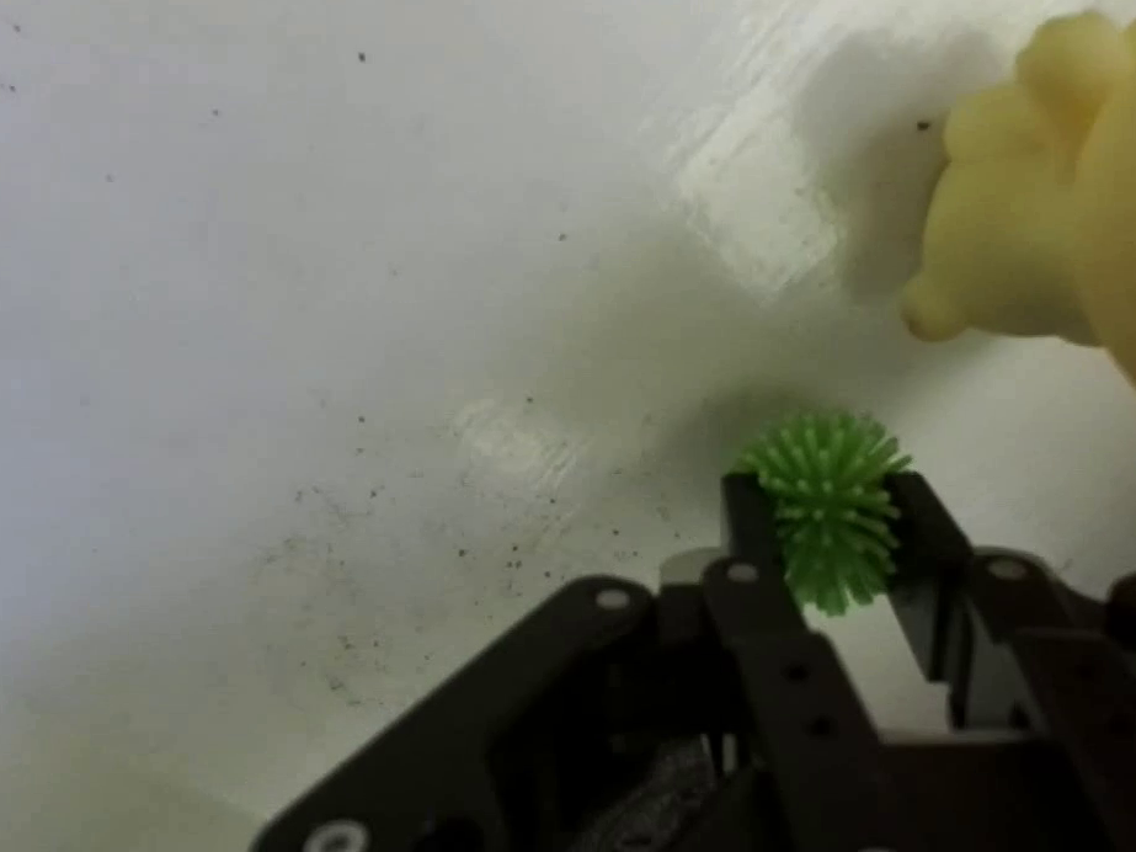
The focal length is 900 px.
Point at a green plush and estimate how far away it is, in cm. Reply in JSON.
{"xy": [832, 543], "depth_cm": 16.1}
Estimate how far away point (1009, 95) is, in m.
0.147
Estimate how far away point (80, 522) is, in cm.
17.7
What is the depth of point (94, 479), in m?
0.174
